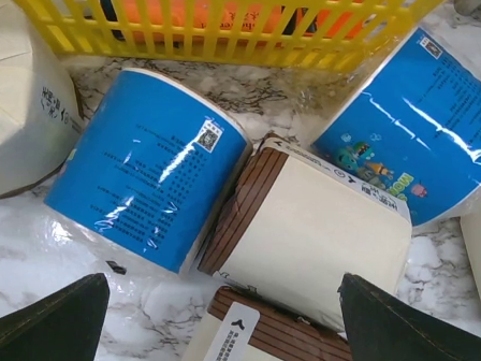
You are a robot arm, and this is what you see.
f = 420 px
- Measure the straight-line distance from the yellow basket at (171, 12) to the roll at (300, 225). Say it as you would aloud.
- one hundred sixty-one millimetres
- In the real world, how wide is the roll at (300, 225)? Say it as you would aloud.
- one hundred ten millimetres
